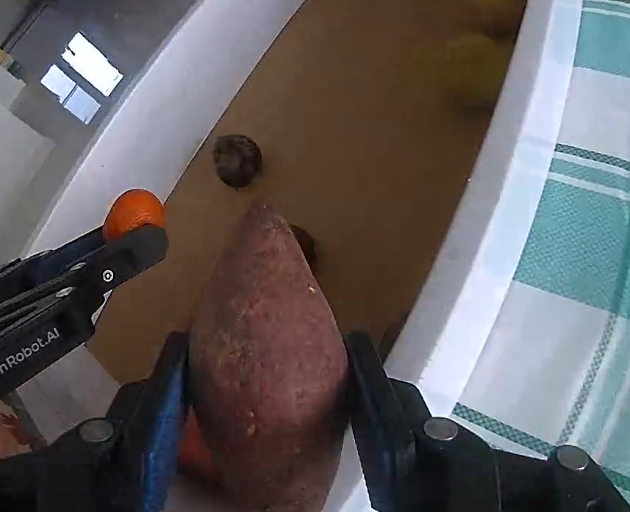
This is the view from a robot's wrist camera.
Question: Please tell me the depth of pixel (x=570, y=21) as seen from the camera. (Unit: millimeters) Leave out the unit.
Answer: 247

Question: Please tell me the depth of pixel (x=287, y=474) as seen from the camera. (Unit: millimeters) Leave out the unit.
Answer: 98

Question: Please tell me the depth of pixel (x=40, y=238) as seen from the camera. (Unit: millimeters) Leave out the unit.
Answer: 299

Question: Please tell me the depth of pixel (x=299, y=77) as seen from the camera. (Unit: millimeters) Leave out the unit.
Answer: 385

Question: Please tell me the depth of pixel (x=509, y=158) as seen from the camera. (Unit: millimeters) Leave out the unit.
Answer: 167

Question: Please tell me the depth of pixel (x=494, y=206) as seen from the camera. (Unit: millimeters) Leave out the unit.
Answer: 162

